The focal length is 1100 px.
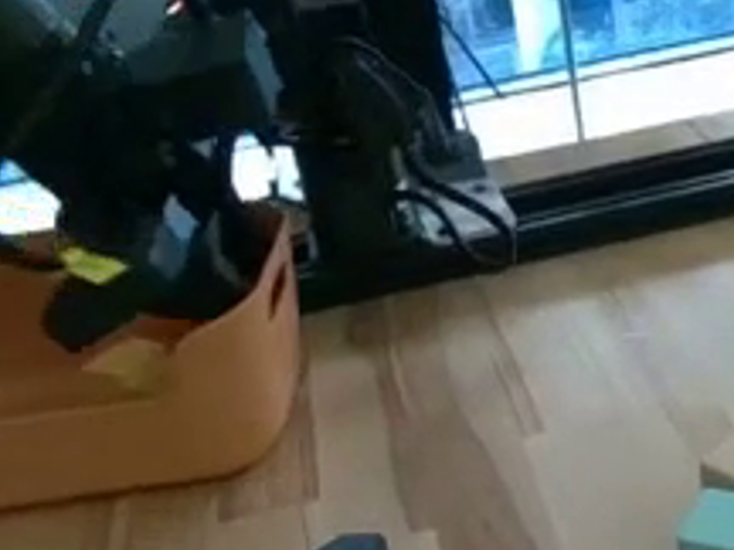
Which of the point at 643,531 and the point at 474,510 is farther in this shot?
the point at 474,510

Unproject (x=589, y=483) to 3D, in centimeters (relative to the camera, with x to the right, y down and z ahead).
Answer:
(8.9, 8.4, 43.2)

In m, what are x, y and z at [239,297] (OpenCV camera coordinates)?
(-0.053, 0.011, 0.505)

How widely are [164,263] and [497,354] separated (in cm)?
17.8

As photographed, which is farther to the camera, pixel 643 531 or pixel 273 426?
pixel 273 426

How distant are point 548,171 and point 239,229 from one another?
10.56 inches

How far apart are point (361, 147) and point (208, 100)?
151 mm

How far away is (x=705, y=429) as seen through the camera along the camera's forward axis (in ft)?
1.467

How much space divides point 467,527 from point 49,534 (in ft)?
0.598

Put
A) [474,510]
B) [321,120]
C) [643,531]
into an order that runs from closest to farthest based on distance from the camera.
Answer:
[643,531] → [474,510] → [321,120]

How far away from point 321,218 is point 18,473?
21.5 cm

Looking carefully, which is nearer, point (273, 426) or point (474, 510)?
point (474, 510)

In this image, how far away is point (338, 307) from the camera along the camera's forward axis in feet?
2.074

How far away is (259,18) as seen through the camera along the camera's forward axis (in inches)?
22.57

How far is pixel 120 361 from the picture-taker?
0.479 meters

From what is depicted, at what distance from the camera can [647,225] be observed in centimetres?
63.0

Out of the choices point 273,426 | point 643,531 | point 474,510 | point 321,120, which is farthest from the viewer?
point 321,120

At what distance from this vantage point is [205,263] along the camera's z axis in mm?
489

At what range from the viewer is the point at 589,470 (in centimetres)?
44.2

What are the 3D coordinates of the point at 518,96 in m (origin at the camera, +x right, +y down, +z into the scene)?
(0.479, -0.550, 3.472)

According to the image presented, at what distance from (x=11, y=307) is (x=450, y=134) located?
1.022ft

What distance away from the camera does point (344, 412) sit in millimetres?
526

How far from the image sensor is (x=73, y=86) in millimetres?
466
